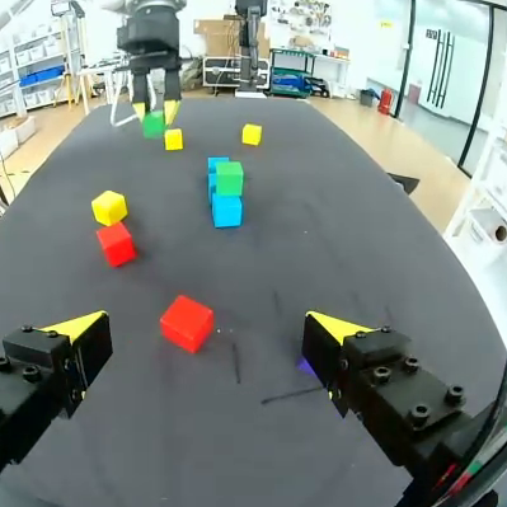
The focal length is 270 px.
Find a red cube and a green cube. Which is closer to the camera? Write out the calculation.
Red cube: pixel (116, 240), depth ≈ 25.4 cm
Green cube: pixel (229, 170), depth ≈ 30.1 cm
Compare the depths: 25.4 < 30.1
Closer to the camera: red cube
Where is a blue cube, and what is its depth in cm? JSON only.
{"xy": [226, 206], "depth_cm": 30.3}
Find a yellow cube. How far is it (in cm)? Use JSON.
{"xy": [111, 205], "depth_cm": 29.9}
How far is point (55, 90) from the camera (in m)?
3.604
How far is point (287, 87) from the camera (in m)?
3.771
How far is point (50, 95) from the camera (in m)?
3.641
